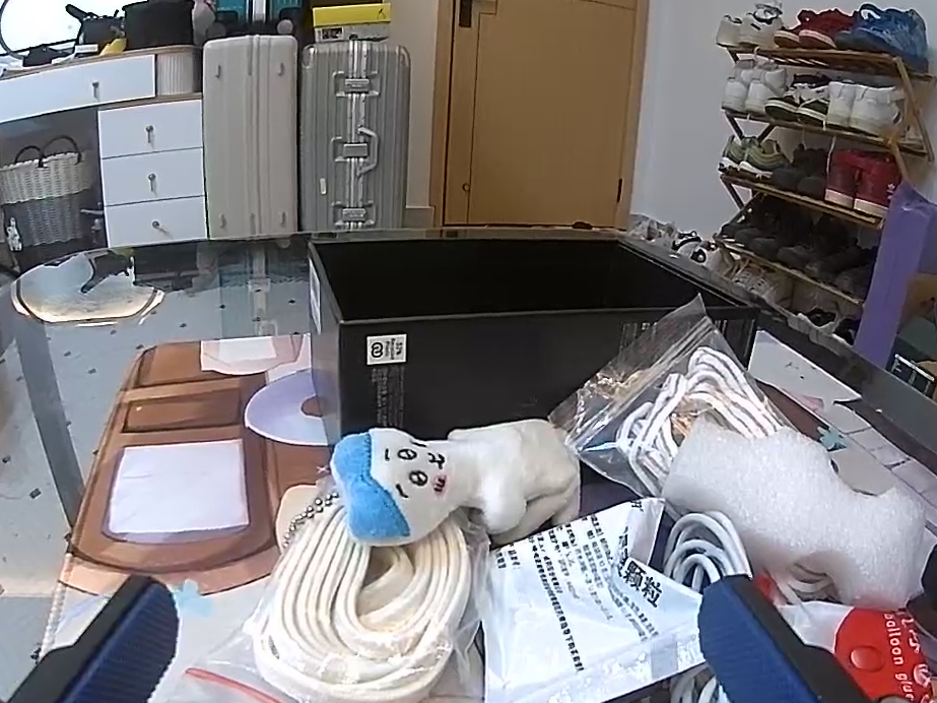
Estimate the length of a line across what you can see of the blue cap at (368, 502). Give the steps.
Physical size ≈ 3.4 cm
Edge pixels: (341, 439), (386, 544)
Apparent size = √((386 - 341)² + (544 - 439)²) = 114 px
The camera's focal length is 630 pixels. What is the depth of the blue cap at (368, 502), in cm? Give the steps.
Distance = focal length × physical size / apparent size = 630 × 3.4 / 114 = 18.8 cm
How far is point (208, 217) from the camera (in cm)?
182.7
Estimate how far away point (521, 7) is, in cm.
215.7
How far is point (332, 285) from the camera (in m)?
0.30
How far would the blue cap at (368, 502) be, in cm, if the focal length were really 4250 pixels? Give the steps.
Distance = focal length × physical size / apparent size = 4250 × 3.4 / 114 = 126.8 cm
